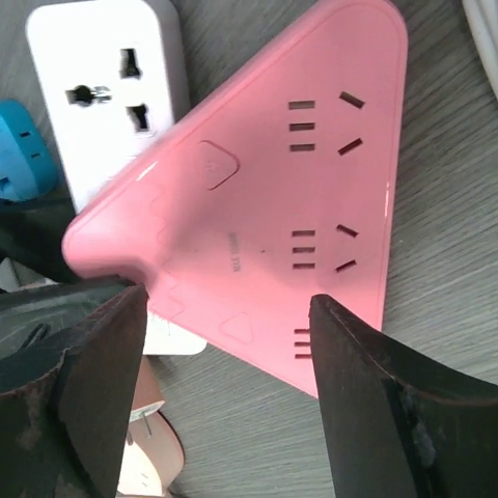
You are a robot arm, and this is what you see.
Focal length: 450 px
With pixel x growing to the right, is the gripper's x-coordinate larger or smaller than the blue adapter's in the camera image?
larger
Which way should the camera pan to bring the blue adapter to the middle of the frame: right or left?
left
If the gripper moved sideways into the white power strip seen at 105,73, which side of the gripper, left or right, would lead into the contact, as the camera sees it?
left
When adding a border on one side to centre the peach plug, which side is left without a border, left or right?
right
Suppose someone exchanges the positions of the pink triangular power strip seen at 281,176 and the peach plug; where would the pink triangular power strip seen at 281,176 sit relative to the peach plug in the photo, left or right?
left
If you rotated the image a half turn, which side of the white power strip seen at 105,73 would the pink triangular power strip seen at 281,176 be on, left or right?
left
